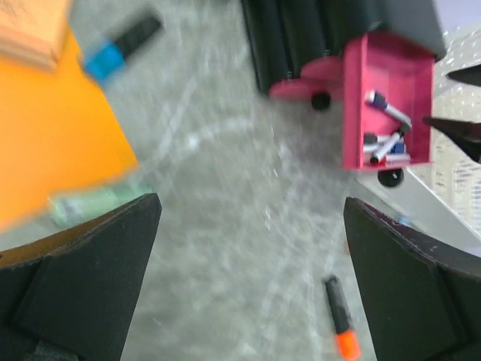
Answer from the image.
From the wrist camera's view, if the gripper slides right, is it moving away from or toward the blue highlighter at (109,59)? Away from
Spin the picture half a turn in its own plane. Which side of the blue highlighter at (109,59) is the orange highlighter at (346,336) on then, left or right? Left
